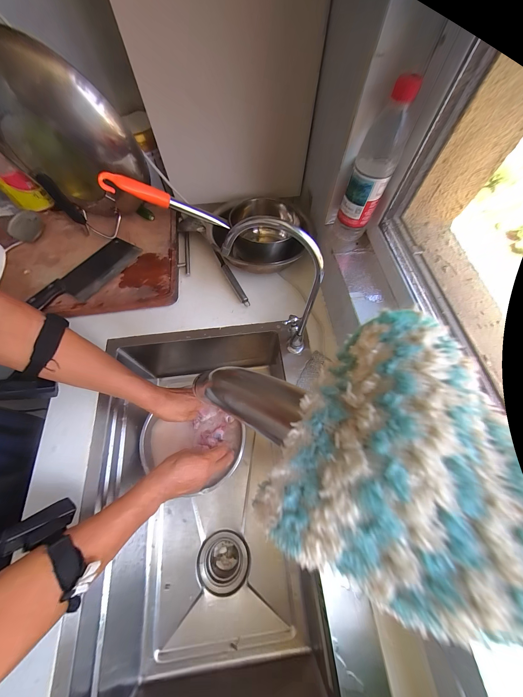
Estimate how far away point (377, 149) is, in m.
0.363
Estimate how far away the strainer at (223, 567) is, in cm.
55.0
